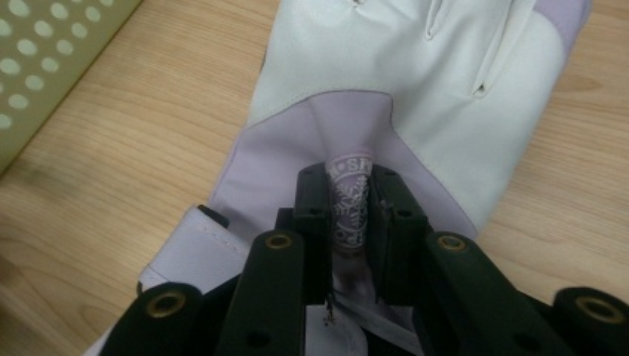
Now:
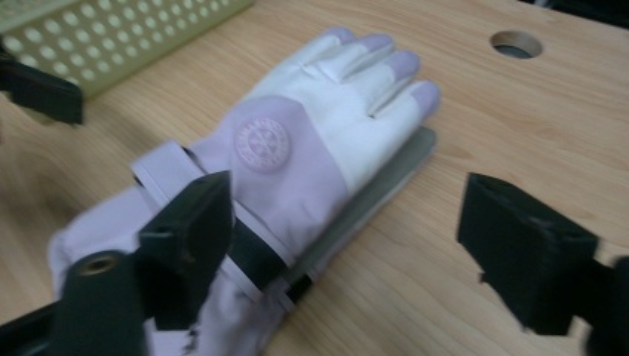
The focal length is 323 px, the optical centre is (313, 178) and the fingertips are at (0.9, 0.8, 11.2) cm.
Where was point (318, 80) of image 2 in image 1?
[393, 32]
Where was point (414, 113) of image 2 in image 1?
[556, 56]
